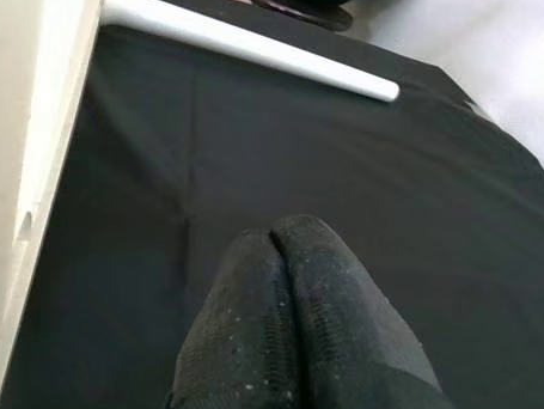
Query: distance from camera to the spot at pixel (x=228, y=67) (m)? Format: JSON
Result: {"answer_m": 0.51}
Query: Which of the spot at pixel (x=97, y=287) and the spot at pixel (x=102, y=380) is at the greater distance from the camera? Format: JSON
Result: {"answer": "spot at pixel (x=97, y=287)"}
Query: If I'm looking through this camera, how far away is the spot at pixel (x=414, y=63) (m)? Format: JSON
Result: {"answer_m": 0.83}
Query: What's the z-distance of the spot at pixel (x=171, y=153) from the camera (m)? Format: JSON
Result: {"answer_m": 0.35}
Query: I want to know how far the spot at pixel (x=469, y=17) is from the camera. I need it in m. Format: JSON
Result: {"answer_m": 0.84}
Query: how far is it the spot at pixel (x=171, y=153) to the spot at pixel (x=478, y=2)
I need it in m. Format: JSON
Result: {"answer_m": 0.70}
